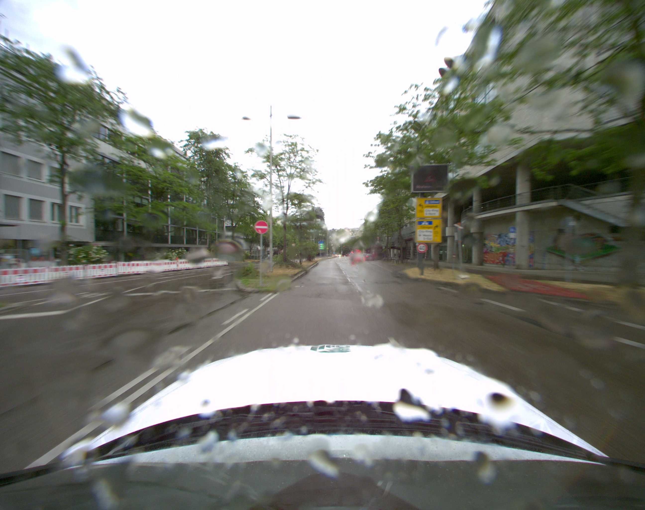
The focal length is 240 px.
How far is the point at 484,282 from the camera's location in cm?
1133

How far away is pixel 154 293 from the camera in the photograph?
10.6 meters

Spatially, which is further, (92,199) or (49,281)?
(92,199)

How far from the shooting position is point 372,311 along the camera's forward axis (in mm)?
6630

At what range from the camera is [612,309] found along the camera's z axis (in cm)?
644

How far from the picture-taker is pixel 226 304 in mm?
7955

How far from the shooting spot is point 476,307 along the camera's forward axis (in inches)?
267

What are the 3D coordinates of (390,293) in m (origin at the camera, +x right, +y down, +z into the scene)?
(2.48, 1.55, 9.47)

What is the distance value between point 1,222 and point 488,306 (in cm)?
3060

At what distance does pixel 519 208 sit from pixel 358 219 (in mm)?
17662

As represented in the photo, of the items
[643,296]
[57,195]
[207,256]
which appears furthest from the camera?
[207,256]

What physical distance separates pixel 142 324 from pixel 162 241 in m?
36.0

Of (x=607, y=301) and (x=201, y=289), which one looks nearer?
(x=607, y=301)

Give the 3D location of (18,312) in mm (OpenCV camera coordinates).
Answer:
(-9031, 1711, 7058)

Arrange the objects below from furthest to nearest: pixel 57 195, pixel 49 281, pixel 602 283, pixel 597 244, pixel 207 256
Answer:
pixel 207 256, pixel 57 195, pixel 597 244, pixel 49 281, pixel 602 283

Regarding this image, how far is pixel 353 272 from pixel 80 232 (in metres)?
26.5

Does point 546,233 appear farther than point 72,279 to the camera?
Yes

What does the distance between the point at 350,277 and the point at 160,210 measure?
66.9ft

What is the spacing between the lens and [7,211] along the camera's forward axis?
18.1 m

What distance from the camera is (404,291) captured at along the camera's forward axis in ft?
32.6

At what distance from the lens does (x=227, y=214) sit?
39.1 metres

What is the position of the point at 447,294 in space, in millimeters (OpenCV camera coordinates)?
(4505, 1503, 9051)

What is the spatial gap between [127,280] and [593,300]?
27883mm
